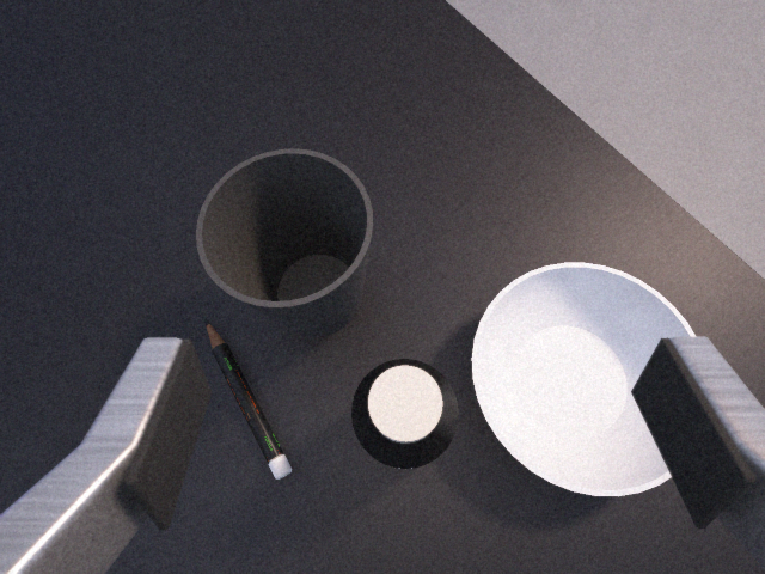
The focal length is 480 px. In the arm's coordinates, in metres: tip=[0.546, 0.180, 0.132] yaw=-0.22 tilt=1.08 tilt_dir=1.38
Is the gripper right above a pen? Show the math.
Pen: at (249, 405)
Going straight down, the gripper lands at: (414, 408)
Offset right in the image ≈ -0.098 m
Offset up in the image ≈ 0.013 m
Image right, in the arm's axes = (cos(yaw), sin(yaw)) = (cos(-0.22), sin(-0.22)) = (0.976, -0.218)
Image up, in the arm's axes = (-sin(yaw), cos(yaw)) = (0.218, 0.976)
Move = offset right × image right + offset up × image up = -0.098 × (0.976, -0.218) + 0.013 × (0.218, 0.976) = (-0.093, 0.034) m
Target = tip + move = (0.546, 0.180) + (-0.093, 0.034) = (0.453, 0.214) m
Distance to move = √((-0.093)² + 0.034²) = 0.099 m
Lined up (within 0.02 m)? 0.099 ≥ 0.02, so no
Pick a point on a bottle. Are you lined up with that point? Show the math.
Bottle: at (404, 414)
Going straight down, the gripper lands at: (414, 408)
Offset right in the image ≈ -0.005 m
Offset up in the image ≈ -0.002 m
Image right, in the arm's axes = (cos(yaw), sin(yaw)) = (cos(-0.22), sin(-0.22)) = (0.976, -0.218)
Image up, in the arm's axes = (-sin(yaw), cos(yaw)) = (0.218, 0.976)
Move = offset right × image right + offset up × image up = -0.005 × (0.976, -0.218) + (-0.002) × (0.218, 0.976) = (-0.005, -0.001) m
Target = tip + move = (0.546, 0.180) + (-0.005, -0.001) = (0.541, 0.179) m
Distance to move = √((-0.005)² + (-0.001)²) = 0.005 m
Lined up (within 0.02 m)? 0.005 < 0.02, so yes
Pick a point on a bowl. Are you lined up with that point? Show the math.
Bowl: at (574, 374)
Going straight down, the gripper lands at: (414, 408)
Offset right in the image ≈ 0.103 m
Offset up in the image ≈ 0.031 m
Image right, in the arm's axes = (cos(yaw), sin(yaw)) = (cos(-0.22), sin(-0.22)) = (0.976, -0.218)
Image up, in the arm's axes = (-sin(yaw), cos(yaw)) = (0.218, 0.976)
Move = offset right × image right + offset up × image up = 0.103 × (0.976, -0.218) + 0.031 × (0.218, 0.976) = (0.107, 0.008) m
Target = tip + move = (0.546, 0.180) + (0.107, 0.008) = (0.653, 0.188) m
Distance to move = √(0.107² + 0.008²) = 0.107 m
Lined up (within 0.02 m)? 0.107 ≥ 0.02, so no
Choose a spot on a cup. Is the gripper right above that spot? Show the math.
Cup: at (289, 238)
Going straight down, the gripper lands at: (414, 408)
Offset right in the image ≈ -0.076 m
Offset up in the image ≈ 0.117 m
Image right, in the arm's axes = (cos(yaw), sin(yaw)) = (cos(-0.22), sin(-0.22)) = (0.976, -0.218)
Image up, in the arm's axes = (-sin(yaw), cos(yaw)) = (0.218, 0.976)
Move = offset right × image right + offset up × image up = -0.076 × (0.976, -0.218) + 0.117 × (0.218, 0.976) = (-0.049, 0.131) m
Target = tip + move = (0.546, 0.180) + (-0.049, 0.131) = (0.497, 0.311) m
Distance to move = √((-0.049)² + 0.131²) = 0.140 m
Lined up (within 0.02 m)? 0.140 ≥ 0.02, so no
